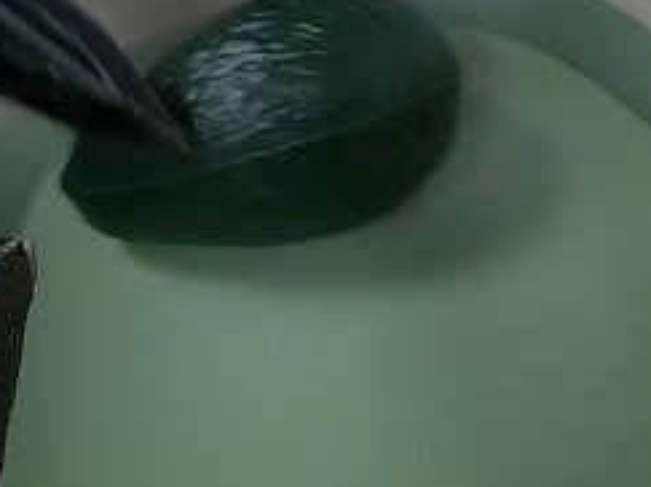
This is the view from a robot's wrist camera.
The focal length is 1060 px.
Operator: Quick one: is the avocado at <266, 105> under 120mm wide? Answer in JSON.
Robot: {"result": true}
